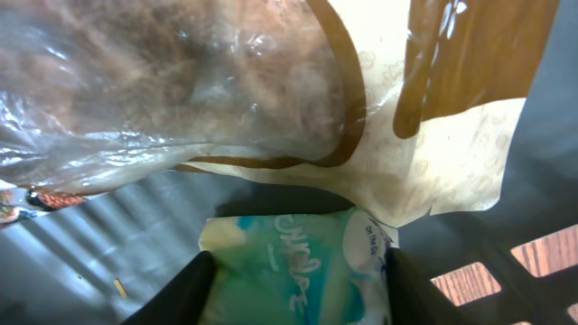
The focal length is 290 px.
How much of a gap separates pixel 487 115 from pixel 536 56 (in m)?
0.023

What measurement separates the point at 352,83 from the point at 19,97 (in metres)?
0.078

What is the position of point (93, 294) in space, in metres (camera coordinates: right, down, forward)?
(-0.091, 0.061, 0.134)

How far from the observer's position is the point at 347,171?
0.092m

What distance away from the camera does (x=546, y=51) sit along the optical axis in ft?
0.321

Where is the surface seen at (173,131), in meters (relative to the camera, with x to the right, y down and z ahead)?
(-0.031, -0.009, 0.079)

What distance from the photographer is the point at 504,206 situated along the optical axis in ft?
0.400

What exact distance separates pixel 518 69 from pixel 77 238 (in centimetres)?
17.6

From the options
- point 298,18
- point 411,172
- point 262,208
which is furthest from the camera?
point 262,208

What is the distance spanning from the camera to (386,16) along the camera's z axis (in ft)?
0.206

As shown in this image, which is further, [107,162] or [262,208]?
[262,208]

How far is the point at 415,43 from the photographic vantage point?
0.067 m

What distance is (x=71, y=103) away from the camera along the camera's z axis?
0.230 feet

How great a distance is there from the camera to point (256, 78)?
7.3 centimetres

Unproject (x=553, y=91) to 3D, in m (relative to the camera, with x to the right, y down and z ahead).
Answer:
(0.094, -0.026, 0.104)

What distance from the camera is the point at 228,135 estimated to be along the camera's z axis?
8.3cm

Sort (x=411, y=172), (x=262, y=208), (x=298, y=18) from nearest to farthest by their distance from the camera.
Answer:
(x=298, y=18) → (x=411, y=172) → (x=262, y=208)

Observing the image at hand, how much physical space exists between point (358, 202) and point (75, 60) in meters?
0.092

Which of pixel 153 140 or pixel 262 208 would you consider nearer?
pixel 153 140

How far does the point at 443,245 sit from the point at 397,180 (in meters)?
0.058

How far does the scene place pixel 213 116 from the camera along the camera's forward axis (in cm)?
7.8

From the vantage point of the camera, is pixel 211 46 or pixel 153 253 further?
pixel 153 253

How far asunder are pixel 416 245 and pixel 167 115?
11.3cm
